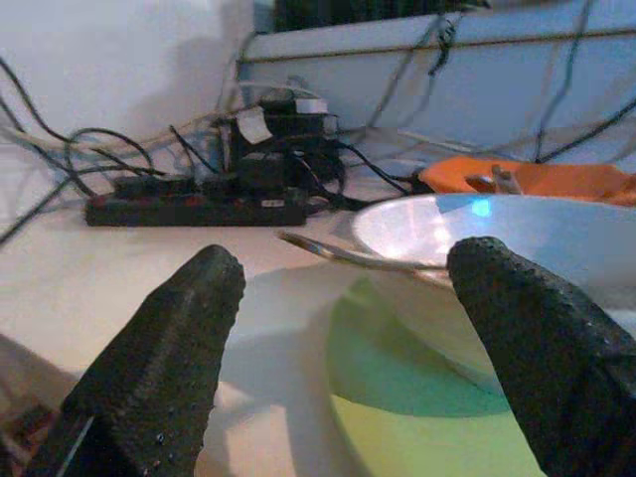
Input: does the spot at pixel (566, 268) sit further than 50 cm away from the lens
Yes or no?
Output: No
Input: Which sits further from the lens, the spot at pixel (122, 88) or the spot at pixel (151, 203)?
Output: spot at pixel (122, 88)
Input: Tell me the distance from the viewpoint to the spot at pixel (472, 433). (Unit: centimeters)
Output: 15.2
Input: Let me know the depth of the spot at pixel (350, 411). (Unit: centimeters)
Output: 15.9
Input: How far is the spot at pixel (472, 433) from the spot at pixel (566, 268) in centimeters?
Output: 11.5
